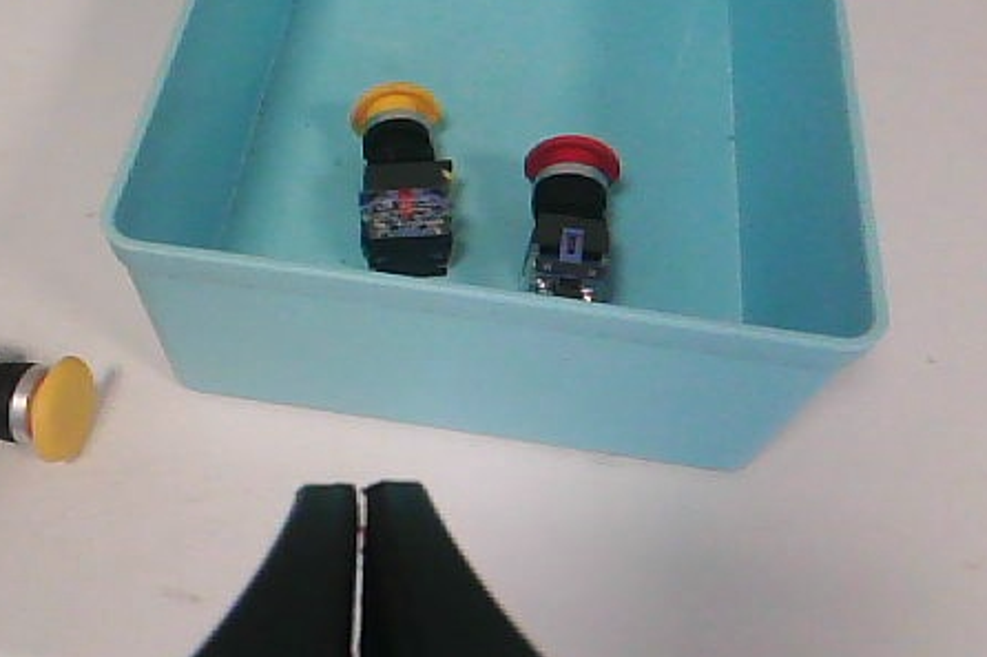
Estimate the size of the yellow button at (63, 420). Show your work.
True size ≈ 3.8 cm
Opposite edges: (63, 359), (63, 461)
Apparent size = 461 - 359 = 102 px
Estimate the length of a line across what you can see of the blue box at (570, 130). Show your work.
True size ≈ 23.7 cm
Opposite edges: (140, 130), (857, 130)
Apparent size = 857 - 140 = 717 px
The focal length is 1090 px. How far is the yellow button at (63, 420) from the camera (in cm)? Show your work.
Distance from the camera = focal length · true size / apparent size = 1090 · 3.8 / 102 = 40.6 cm
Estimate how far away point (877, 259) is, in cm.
33.1
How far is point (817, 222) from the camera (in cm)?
37.6
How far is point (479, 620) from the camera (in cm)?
8.5
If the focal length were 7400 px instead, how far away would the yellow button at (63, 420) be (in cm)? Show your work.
Distance from the camera = focal length · true size / apparent size = 7400 · 3.8 / 102 = 275.7 cm
